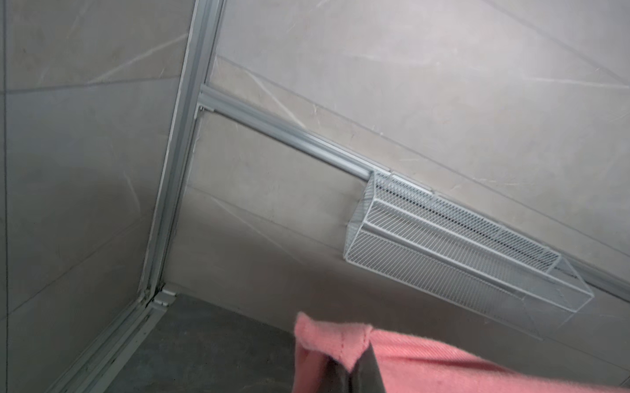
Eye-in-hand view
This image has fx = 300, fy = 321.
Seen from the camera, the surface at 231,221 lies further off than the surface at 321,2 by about 0.180m.
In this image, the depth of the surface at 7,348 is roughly 0.406m.
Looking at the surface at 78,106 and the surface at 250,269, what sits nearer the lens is the surface at 78,106.
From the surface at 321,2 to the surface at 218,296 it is 0.621m.
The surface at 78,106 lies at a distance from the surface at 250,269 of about 0.432m.
